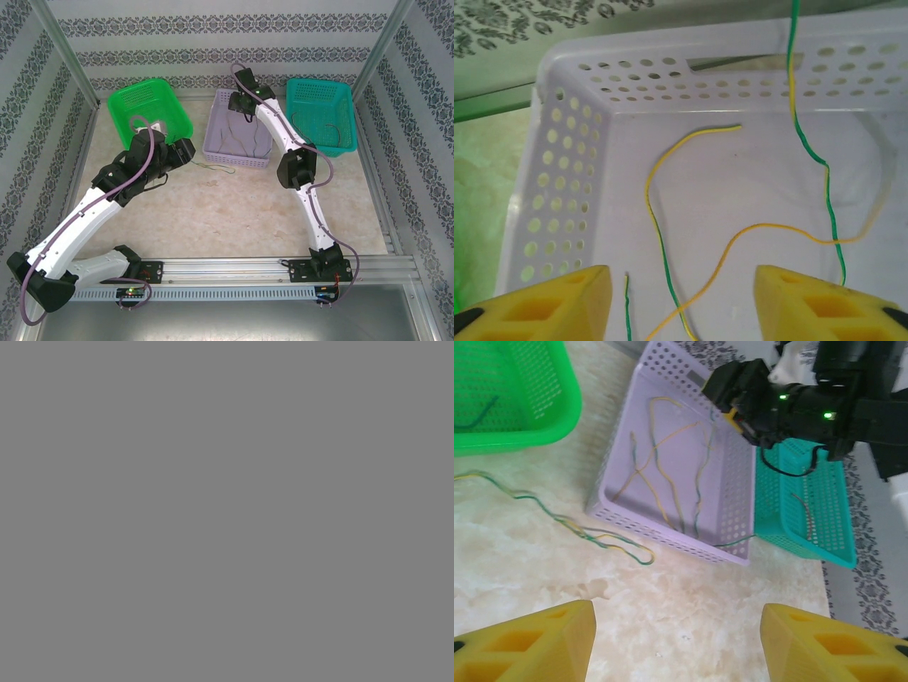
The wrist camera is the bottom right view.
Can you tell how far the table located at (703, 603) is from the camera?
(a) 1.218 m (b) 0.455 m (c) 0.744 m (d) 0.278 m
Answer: b
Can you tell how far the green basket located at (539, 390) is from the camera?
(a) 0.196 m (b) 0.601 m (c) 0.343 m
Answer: c
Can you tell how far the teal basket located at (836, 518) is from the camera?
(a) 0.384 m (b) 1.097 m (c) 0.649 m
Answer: c
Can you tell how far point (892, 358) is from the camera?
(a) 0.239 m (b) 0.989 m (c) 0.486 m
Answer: a
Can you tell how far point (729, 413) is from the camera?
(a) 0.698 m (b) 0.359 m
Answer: b
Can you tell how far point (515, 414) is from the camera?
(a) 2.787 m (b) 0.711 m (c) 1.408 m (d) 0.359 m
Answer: d
